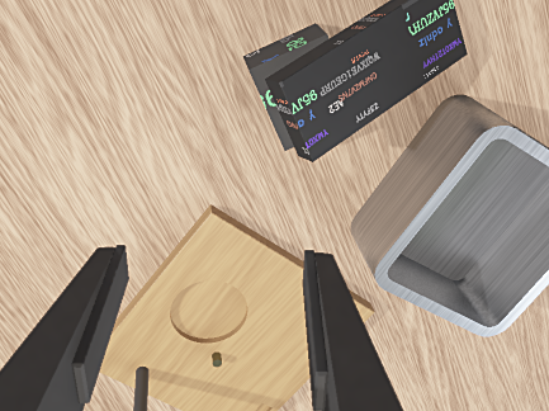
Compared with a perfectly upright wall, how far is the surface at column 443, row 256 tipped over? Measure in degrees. 90 degrees
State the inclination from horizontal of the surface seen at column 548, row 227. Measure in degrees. 90 degrees
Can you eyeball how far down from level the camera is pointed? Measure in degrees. 59 degrees
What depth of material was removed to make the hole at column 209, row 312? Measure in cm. 0.5 cm
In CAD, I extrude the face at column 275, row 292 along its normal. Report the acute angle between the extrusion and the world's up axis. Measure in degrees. 0 degrees
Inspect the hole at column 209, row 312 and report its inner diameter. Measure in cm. 5.0 cm
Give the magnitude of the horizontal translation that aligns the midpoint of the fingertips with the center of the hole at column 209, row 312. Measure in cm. 17.1 cm
